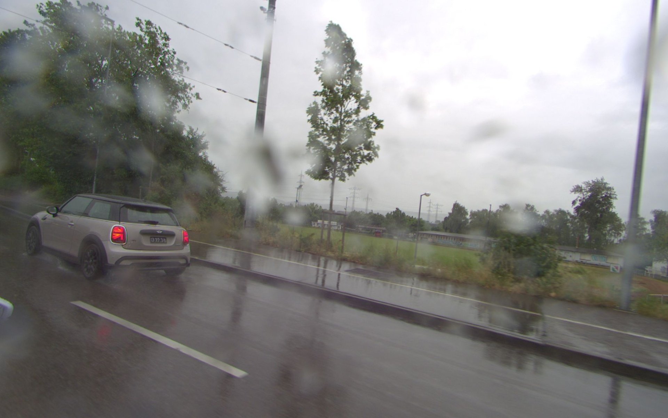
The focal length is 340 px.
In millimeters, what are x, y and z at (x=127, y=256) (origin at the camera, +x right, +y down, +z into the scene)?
(-3288, 585, 5430)

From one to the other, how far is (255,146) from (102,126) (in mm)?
12405

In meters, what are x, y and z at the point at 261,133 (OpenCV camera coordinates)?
(-3.23, -3.54, 14.93)

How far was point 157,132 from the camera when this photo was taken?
24062 millimetres

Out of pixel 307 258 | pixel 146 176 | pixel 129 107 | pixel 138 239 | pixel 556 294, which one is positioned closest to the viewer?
pixel 138 239

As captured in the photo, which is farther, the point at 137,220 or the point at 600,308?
the point at 600,308

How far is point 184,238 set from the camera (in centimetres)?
615

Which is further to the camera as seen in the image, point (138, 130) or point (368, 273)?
point (138, 130)

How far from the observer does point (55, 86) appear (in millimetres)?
21571

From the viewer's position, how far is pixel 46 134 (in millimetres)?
23451

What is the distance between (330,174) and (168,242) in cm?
872

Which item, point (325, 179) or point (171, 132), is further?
point (171, 132)

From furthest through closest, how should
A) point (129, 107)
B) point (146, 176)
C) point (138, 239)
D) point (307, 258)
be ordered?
1. point (146, 176)
2. point (129, 107)
3. point (307, 258)
4. point (138, 239)

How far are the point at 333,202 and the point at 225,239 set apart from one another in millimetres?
4695

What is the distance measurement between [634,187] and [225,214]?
52.0 ft

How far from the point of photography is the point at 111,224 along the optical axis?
5.73m

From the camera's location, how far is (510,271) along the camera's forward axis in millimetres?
10221

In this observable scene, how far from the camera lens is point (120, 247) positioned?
214 inches

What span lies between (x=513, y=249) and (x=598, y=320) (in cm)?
326

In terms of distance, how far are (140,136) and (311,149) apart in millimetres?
13454

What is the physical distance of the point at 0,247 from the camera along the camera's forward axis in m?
7.66

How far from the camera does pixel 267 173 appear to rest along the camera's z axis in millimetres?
15137

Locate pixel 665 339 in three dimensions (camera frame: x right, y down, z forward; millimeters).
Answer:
(5976, 2103, 6223)
